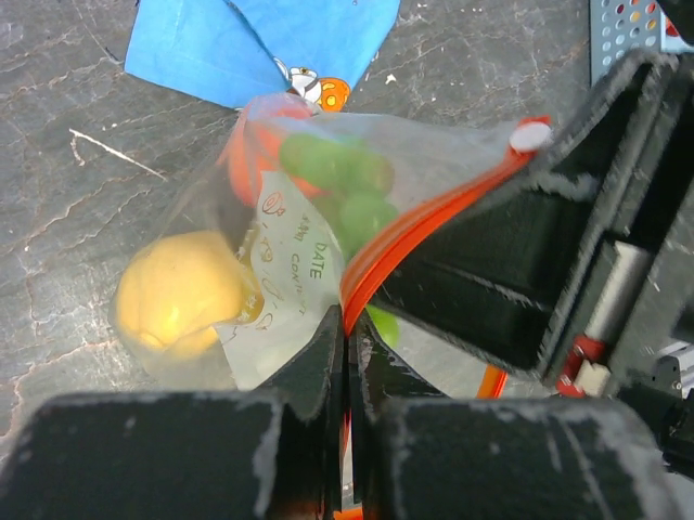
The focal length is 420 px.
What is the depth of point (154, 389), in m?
0.316
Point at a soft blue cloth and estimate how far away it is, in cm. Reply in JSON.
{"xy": [208, 49], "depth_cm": 31.7}
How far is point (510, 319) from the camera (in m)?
0.138
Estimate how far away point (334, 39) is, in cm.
34.3
